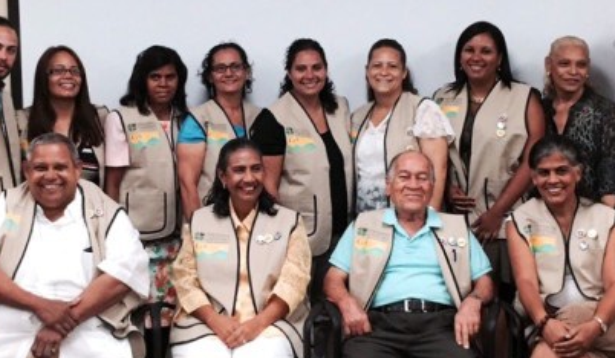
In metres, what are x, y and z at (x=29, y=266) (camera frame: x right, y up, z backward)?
(-0.87, -0.28, -2.84)

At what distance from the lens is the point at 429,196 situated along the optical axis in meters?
3.21

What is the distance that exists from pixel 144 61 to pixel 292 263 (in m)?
1.07

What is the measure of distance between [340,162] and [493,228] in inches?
25.4

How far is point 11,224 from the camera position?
2866 millimetres

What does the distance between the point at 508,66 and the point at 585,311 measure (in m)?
1.19

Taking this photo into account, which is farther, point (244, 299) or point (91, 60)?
point (91, 60)

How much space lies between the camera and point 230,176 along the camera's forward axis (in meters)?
3.12

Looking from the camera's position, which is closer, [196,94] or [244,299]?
[244,299]

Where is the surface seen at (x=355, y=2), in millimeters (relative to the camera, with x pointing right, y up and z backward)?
(206, 759, -4010)

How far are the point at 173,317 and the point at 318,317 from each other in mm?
504

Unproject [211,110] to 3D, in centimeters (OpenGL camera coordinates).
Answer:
(-38, 27, -363)

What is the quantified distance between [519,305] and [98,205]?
146 cm

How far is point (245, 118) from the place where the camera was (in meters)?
3.69

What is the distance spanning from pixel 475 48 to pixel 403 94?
13.3 inches

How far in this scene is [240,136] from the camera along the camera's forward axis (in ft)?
11.8

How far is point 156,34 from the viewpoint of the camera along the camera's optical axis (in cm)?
403

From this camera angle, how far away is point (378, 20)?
402cm

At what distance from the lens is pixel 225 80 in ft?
11.9

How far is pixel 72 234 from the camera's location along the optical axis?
9.50ft

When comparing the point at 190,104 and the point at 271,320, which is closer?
the point at 271,320
